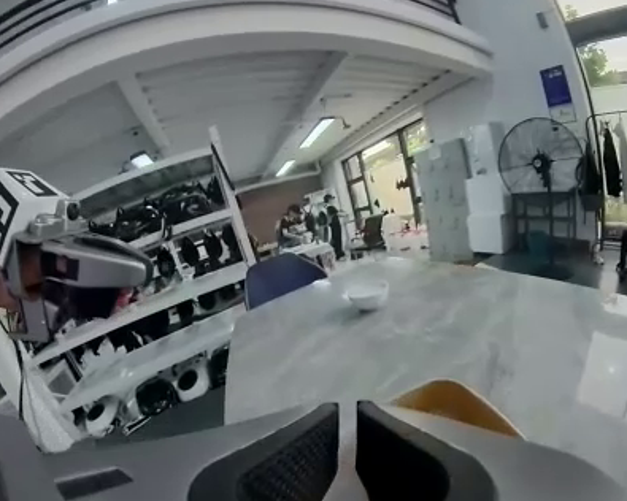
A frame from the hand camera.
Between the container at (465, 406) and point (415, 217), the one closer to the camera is the container at (465, 406).
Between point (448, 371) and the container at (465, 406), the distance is 0.09 m.
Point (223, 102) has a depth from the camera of 2.72 m.
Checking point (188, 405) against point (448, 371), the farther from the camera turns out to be point (188, 405).
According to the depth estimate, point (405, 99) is 3.62 m from the camera.
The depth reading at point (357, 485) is 0.16 m.
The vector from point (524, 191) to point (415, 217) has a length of 2.57 m.
